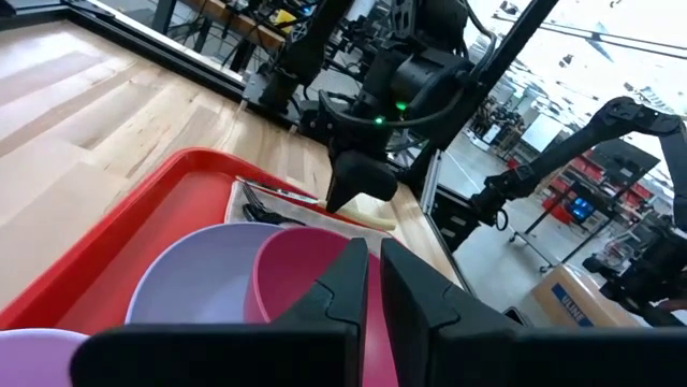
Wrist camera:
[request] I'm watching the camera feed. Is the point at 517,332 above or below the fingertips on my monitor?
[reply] Below.
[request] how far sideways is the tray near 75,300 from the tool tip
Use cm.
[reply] Left: 19.5 cm.
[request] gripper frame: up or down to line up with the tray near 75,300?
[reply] Down.
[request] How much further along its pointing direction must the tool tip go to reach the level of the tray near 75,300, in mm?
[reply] About 100 mm.
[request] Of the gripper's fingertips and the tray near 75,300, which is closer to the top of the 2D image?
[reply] The gripper's fingertips.
